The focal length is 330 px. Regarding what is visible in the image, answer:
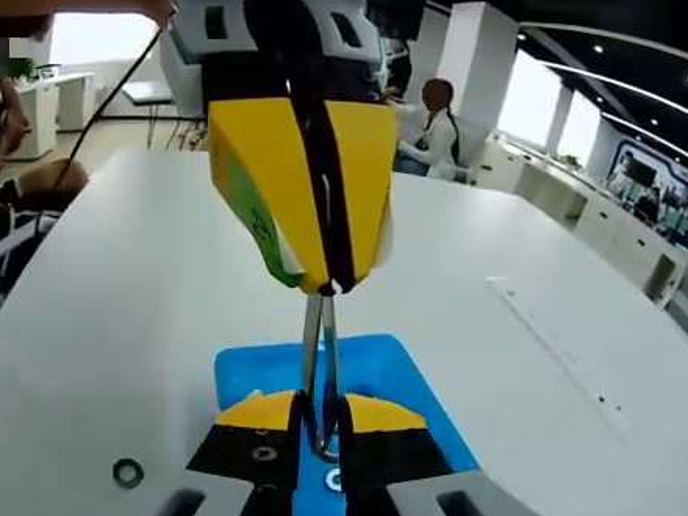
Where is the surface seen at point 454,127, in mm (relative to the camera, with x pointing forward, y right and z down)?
(2040, 761, -879)

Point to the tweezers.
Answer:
(316,365)

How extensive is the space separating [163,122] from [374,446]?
4.173 m

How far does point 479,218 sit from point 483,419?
52.0 centimetres

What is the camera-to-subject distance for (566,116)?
4575 mm

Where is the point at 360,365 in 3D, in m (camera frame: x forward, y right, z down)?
(0.223, 0.012, 0.075)

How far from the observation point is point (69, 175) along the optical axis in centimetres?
68.4

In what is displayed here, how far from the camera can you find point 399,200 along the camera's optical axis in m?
0.633

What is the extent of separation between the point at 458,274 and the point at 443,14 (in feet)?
16.030

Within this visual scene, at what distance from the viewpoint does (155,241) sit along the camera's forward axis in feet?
1.078

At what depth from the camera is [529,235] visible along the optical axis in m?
0.679

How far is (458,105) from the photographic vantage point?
365.4 cm

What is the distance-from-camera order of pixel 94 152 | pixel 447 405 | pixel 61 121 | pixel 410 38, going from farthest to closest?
pixel 61 121
pixel 94 152
pixel 410 38
pixel 447 405

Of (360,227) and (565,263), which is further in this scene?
(565,263)

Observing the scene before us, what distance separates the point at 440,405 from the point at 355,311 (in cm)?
15.4

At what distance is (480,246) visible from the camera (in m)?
0.542

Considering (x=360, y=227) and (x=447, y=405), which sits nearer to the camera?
(x=360, y=227)

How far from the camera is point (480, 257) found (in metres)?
0.501
